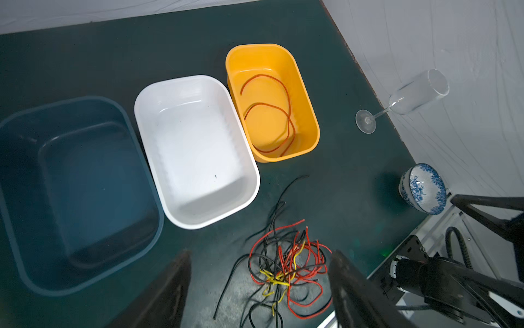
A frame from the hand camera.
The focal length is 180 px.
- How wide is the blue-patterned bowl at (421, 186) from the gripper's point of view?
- Approximately 12.4 cm
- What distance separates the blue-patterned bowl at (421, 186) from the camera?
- Approximately 48.9 cm
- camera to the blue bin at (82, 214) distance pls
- Approximately 29.8 cm
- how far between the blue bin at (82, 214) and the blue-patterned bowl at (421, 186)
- Approximately 74.5 cm
